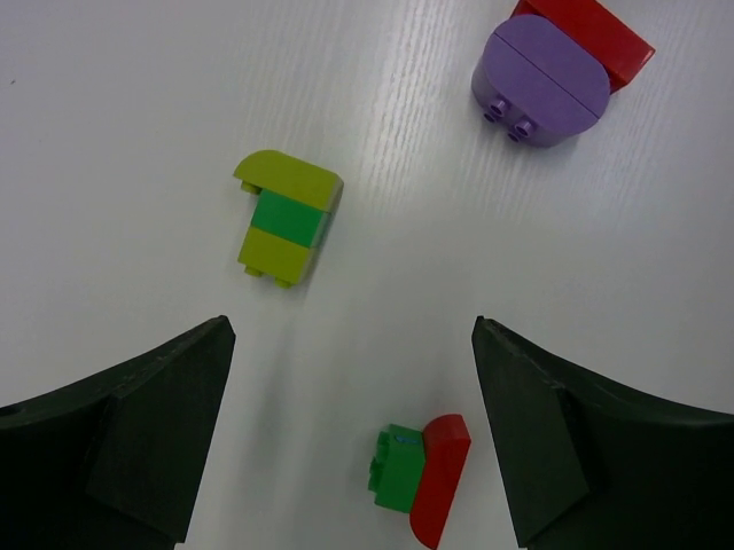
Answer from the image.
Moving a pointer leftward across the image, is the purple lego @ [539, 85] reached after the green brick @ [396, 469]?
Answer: no
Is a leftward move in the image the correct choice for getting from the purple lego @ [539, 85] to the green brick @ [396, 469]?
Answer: yes
